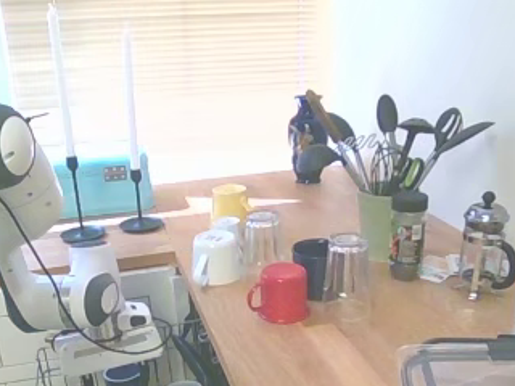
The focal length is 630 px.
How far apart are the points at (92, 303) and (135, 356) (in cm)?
21.6
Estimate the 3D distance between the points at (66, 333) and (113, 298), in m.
0.155
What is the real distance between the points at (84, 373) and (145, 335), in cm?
13.9
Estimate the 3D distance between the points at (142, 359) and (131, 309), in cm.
11.0
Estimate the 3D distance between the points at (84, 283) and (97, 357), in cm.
21.1
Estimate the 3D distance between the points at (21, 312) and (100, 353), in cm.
19.8
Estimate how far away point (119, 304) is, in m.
1.173
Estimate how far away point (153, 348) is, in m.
1.228
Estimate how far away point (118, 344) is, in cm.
121.0
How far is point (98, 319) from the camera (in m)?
1.066
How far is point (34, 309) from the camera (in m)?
1.058
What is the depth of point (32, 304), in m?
1.057
